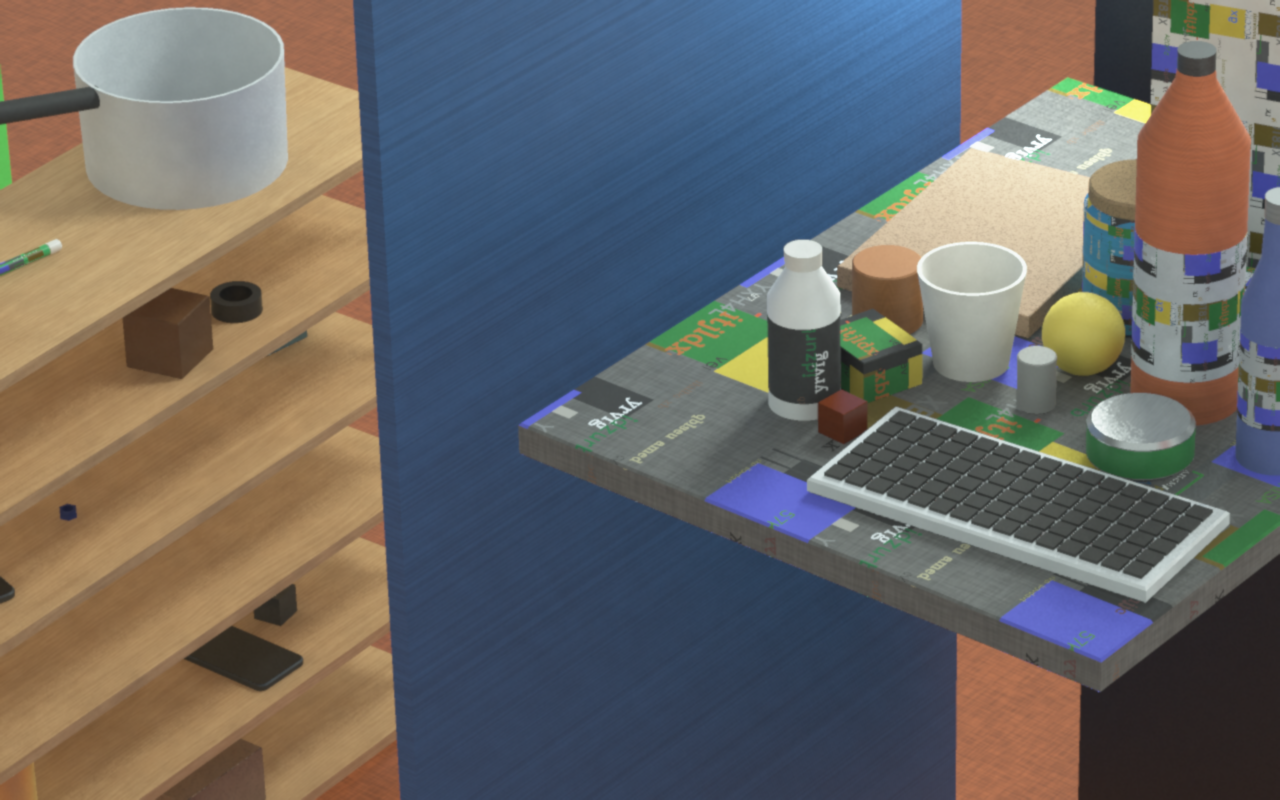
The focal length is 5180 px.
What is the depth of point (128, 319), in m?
4.869
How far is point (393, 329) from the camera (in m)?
4.174
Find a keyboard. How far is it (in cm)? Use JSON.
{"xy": [1020, 503], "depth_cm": 397.7}
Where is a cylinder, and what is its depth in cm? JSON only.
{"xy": [1036, 379], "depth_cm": 410.6}
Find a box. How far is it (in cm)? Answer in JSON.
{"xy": [878, 357], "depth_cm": 413.0}
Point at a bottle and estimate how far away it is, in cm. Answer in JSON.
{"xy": [803, 334], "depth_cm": 408.4}
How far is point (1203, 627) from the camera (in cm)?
488.3
